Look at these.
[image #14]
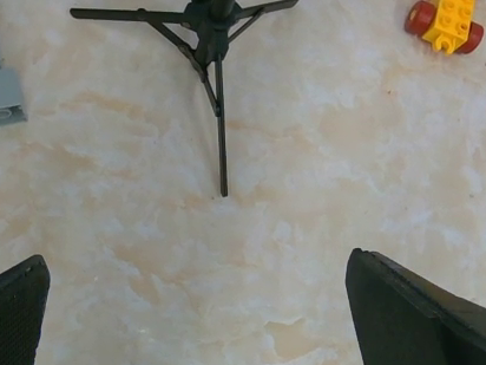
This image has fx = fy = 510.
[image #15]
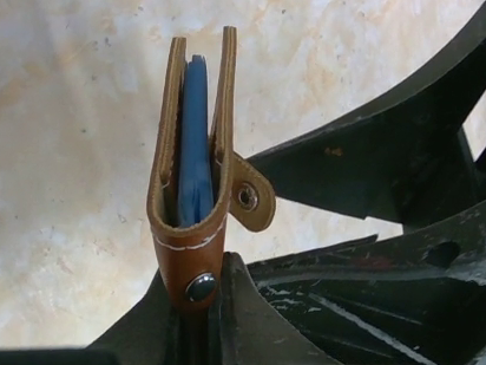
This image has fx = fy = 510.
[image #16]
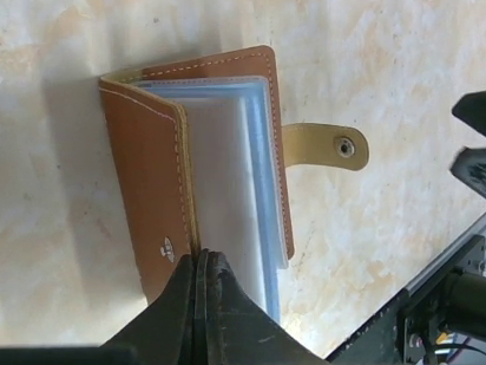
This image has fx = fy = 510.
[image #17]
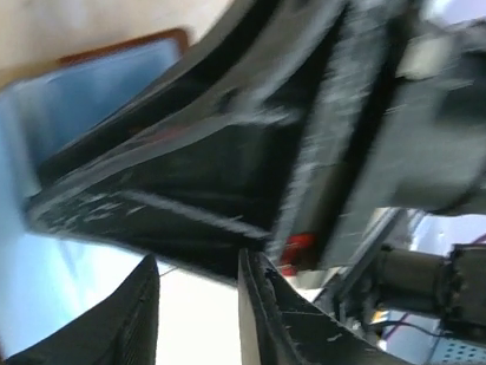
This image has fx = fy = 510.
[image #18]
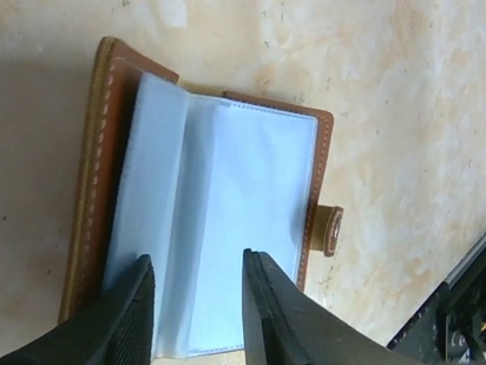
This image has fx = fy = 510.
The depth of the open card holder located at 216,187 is 18.2 cm.
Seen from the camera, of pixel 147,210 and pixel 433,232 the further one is pixel 433,232.
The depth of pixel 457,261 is 43.9 cm.
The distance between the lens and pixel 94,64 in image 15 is 24.3 cm.
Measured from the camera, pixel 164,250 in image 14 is 36.8 cm away.
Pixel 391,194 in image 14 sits 42.7 cm from the camera.
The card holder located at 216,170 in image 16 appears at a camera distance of 18.8 cm.
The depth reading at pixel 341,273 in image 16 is 38.0 cm.
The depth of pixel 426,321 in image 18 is 40.5 cm.
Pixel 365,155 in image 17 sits 13.8 cm from the camera.
